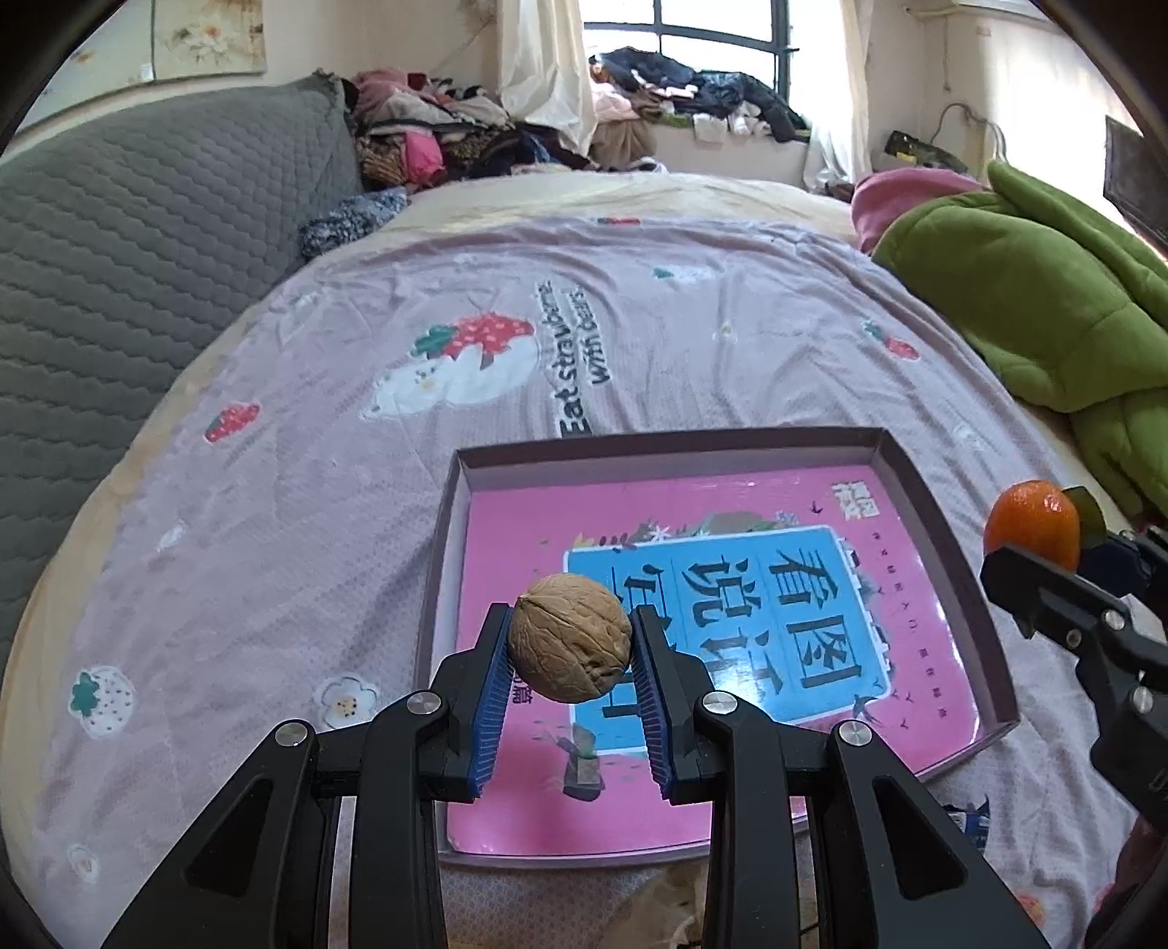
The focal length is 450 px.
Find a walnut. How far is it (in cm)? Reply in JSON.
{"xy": [569, 637], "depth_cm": 9.7}
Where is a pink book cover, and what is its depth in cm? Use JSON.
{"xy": [793, 581], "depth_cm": 22.8}
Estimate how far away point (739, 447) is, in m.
0.28
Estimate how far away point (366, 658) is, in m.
0.21
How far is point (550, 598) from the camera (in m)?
0.10
